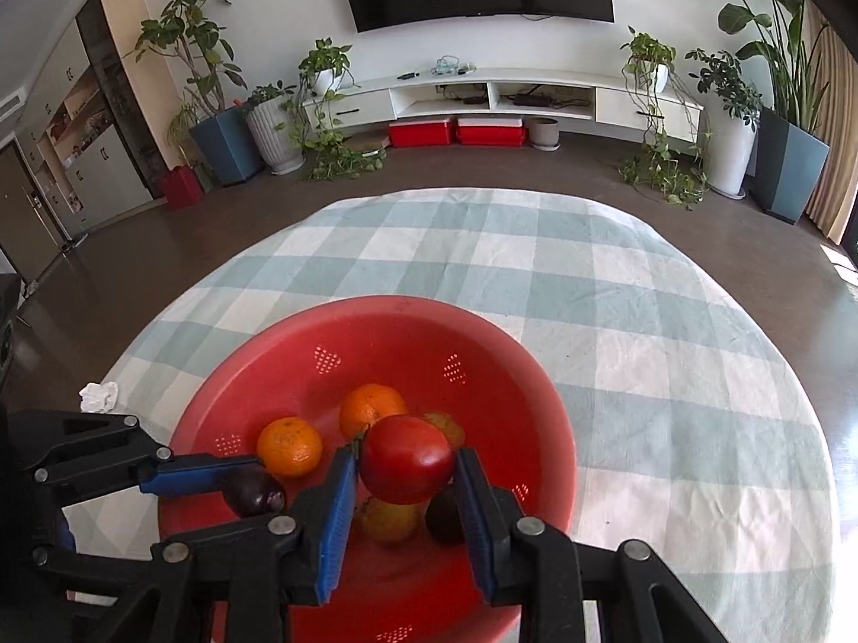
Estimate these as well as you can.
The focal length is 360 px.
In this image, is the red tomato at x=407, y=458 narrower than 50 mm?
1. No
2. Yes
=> 2
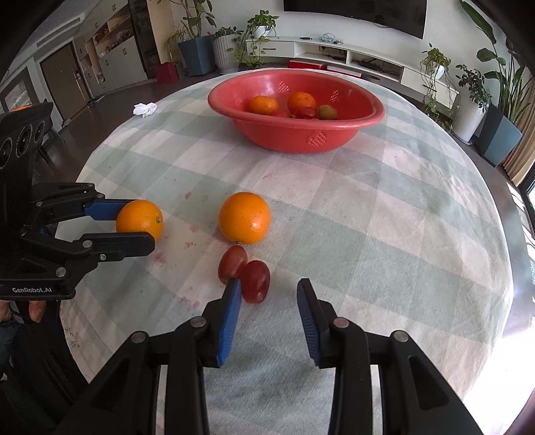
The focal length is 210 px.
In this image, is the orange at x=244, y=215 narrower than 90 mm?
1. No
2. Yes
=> 2
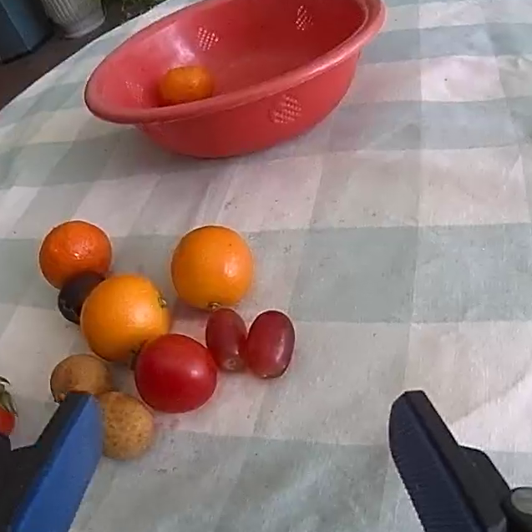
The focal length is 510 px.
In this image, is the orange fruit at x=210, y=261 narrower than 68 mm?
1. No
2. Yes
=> 2
